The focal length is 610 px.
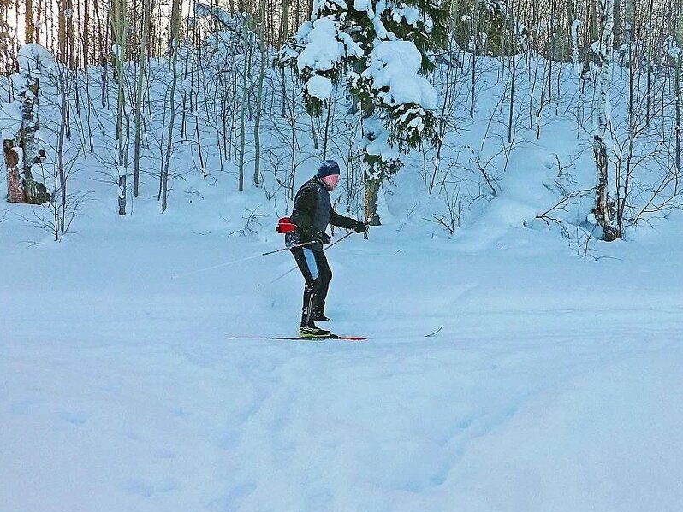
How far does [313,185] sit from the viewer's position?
717 centimetres

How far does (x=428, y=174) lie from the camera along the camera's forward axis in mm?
15339

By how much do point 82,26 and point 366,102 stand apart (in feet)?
58.1

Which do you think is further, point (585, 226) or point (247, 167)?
point (247, 167)

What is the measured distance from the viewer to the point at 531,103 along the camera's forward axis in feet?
60.4

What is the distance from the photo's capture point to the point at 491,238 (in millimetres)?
12096

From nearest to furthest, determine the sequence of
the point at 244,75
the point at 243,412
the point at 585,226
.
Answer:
the point at 243,412
the point at 585,226
the point at 244,75

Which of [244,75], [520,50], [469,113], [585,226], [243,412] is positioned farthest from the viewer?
[520,50]

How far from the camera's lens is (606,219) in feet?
39.0

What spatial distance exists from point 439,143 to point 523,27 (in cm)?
941

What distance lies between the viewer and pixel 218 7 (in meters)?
20.5

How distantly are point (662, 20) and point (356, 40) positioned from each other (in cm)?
1495

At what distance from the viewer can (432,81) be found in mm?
16341

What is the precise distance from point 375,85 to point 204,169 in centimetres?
640

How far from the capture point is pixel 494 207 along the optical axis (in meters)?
13.5

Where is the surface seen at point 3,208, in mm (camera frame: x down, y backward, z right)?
(-984, -13174, -6971)

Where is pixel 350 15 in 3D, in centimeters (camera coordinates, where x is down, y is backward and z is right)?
(-464, -1169, 18)

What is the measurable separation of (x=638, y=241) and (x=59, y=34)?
1801 cm

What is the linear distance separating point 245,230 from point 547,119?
34.6ft

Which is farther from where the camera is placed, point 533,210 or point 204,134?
point 204,134

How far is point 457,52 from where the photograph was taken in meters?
19.7

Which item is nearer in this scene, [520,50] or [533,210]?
[533,210]

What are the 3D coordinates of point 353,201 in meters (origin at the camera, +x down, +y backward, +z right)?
(-1.25, -13.79, 0.29)
